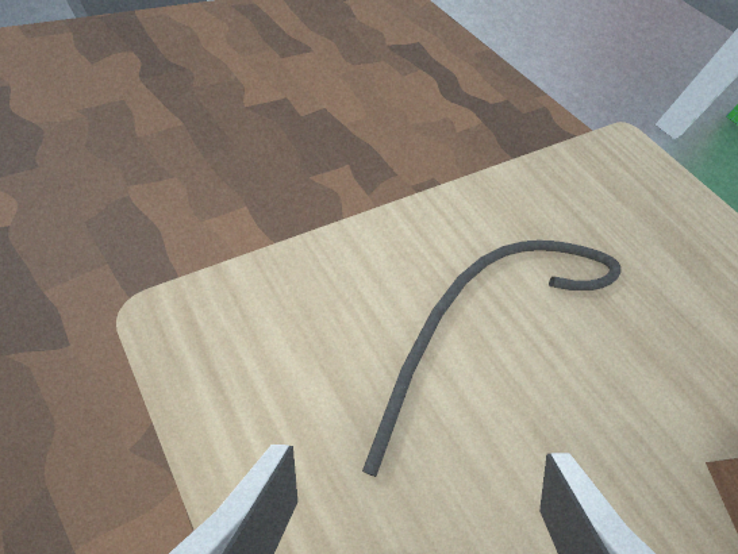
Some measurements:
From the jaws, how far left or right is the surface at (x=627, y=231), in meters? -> Around 0.146 m right.
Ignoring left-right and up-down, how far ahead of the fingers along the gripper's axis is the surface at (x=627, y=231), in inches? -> 6.6 in more.
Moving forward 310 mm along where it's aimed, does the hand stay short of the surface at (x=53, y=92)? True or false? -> false
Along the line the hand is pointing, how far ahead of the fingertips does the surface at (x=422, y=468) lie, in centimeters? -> Estimated 3.8 cm.
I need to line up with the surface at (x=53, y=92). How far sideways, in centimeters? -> Close to 22.3 cm left.
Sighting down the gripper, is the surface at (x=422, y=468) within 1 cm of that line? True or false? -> false
